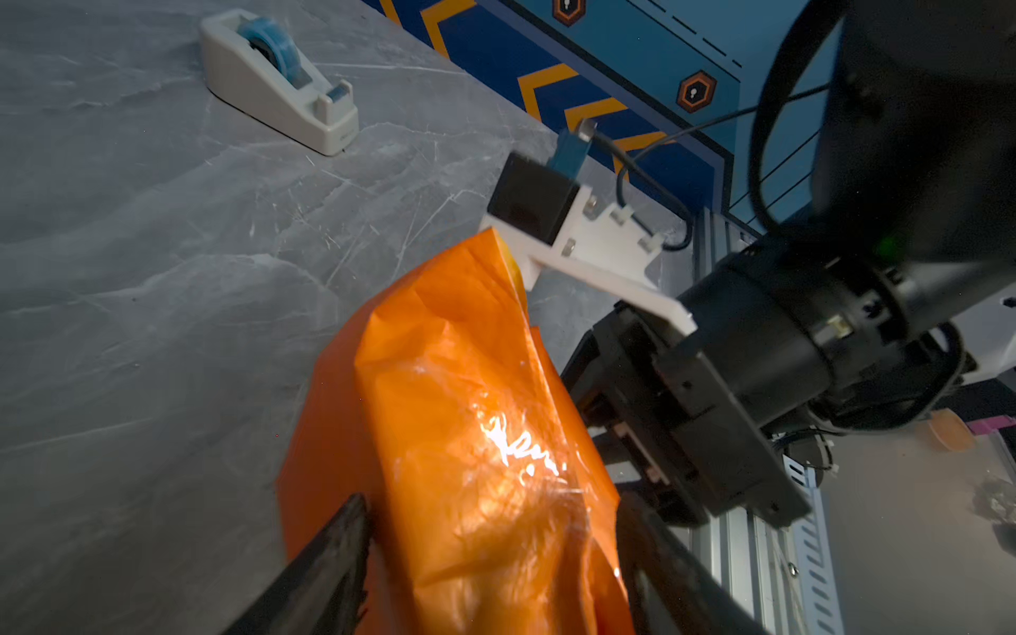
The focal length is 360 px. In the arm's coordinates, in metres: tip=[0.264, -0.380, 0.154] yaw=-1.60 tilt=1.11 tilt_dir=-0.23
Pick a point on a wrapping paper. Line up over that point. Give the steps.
Wrapping paper: at (468, 439)
Going straight down, the gripper lands at: (497, 512)
Offset right in the image: about -0.012 m
Offset up in the image: about 0.015 m
Image right, in the arm's axes = (cos(yaw), sin(yaw)) = (cos(-1.60), sin(-1.60)) = (-0.029, -1.000)
Image up, in the arm's axes = (-sin(yaw), cos(yaw)) = (1.000, -0.029)
Move = offset right * image right + offset up * image up = -0.012 * (-0.029, -1.000) + 0.015 * (1.000, -0.029) = (0.015, 0.012) m
Goal = tip + move = (0.264, -0.380) + (0.015, 0.012) = (0.279, -0.368) m
Distance to move = sqrt(0.015^2 + 0.012^2) = 0.019 m
Lined up to begin with (within 0.02 m)? 0.019 < 0.02, so yes
